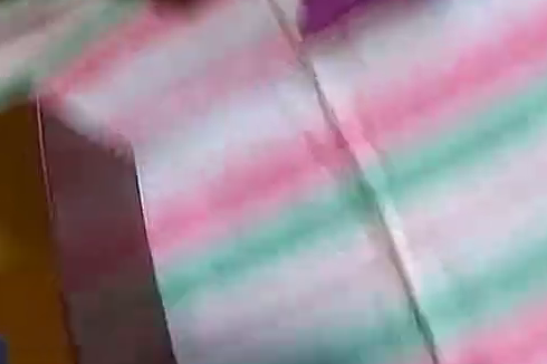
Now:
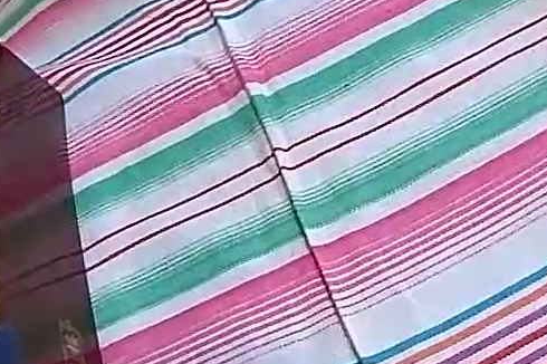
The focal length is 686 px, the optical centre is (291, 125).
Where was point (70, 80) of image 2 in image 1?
[144, 132]
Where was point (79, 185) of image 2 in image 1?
[162, 259]
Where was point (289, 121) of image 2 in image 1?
[407, 204]
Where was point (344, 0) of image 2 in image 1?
[458, 53]
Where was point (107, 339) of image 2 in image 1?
out of view
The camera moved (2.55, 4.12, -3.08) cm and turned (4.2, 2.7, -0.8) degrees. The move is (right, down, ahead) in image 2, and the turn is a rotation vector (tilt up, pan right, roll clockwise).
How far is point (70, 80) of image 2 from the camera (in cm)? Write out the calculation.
Match in image 1: (144, 132)
Lens distortion: too large to triangulate
Depth by eye: about 28.0 cm
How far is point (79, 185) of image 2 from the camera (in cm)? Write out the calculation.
Match in image 1: (162, 259)
Lens distortion: too large to triangulate
Depth by eye: about 25.2 cm
